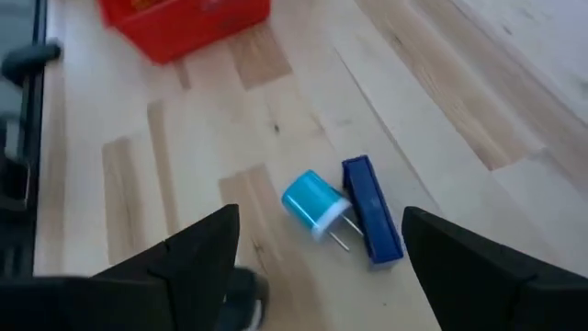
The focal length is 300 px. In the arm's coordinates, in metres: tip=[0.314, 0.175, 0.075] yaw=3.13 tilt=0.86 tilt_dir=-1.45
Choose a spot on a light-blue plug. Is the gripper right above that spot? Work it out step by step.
Light-blue plug: pixel (312, 204)
Spot straight below the gripper: (333, 263)
Gap right in the picture: about -0.009 m
Gap up in the picture: about 0.028 m
Picture right, in the arm's axes = (cos(yaw), sin(yaw)) = (cos(3.13), sin(3.13)) = (-1.000, 0.012)
Picture up, in the arm's axes = (-sin(yaw), cos(yaw)) = (-0.012, -1.000)
Move = gap right * picture right + gap up * picture up = -0.009 * (-1.000, 0.012) + 0.028 * (-0.012, -1.000) = (0.009, -0.028) m
New position = tip + move = (0.314, 0.175) + (0.009, -0.028) = (0.323, 0.147) m
Distance to move = sqrt(0.009^2 + (-0.028)^2) = 0.029 m
Lined up (within 0.02 m)? 0.029 >= 0.02, so no
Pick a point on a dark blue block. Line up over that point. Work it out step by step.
Dark blue block: pixel (373, 221)
Spot straight below the gripper: (333, 263)
Gap right in the picture: about 0.024 m
Gap up in the picture: about 0.016 m
Picture right, in the arm's axes = (cos(yaw), sin(yaw)) = (cos(3.13), sin(3.13)) = (-1.000, 0.012)
Picture up, in the arm's axes = (-sin(yaw), cos(yaw)) = (-0.012, -1.000)
Move = gap right * picture right + gap up * picture up = 0.024 * (-1.000, 0.012) + 0.016 * (-0.012, -1.000) = (-0.024, -0.016) m
New position = tip + move = (0.314, 0.175) + (-0.024, -0.016) = (0.290, 0.159) m
Distance to move = sqrt((-0.024)^2 + (-0.016)^2) = 0.029 m
Lined up before moving (within 0.02 m)? 0.029 >= 0.02, so no
